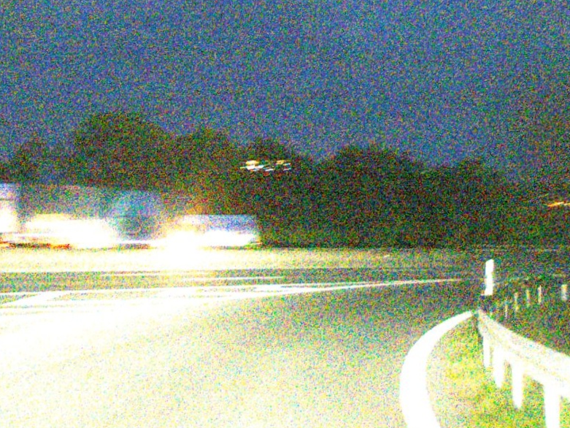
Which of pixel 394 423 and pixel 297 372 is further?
pixel 297 372

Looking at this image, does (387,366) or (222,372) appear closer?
(222,372)

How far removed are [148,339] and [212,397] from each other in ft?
17.8

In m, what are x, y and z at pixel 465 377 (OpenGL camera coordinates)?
(2.17, -1.87, -14.38)

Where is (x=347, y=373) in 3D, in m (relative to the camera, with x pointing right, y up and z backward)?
(0.72, -1.80, -14.03)

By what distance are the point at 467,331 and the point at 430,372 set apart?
6.92m

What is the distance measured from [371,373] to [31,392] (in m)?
4.78

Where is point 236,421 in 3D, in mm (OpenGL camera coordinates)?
(-405, -1659, -9898)

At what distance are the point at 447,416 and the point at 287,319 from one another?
10726mm

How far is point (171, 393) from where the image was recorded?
11309 mm

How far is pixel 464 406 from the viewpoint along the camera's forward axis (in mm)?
11777

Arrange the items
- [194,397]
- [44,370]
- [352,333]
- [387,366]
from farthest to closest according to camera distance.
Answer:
1. [352,333]
2. [387,366]
3. [44,370]
4. [194,397]

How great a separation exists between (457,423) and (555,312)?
1671 cm

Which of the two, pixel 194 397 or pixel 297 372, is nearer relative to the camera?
pixel 194 397

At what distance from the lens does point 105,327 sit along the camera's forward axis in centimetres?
1791

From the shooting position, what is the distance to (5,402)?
9974 mm

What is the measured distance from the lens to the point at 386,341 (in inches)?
730

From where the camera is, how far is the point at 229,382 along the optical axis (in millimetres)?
12473

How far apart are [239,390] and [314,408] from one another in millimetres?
1158

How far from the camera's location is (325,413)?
10738mm

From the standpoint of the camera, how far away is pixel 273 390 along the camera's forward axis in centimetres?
1196

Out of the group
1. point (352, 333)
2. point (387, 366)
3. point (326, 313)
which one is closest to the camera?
point (387, 366)

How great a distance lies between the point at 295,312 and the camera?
23.9 meters
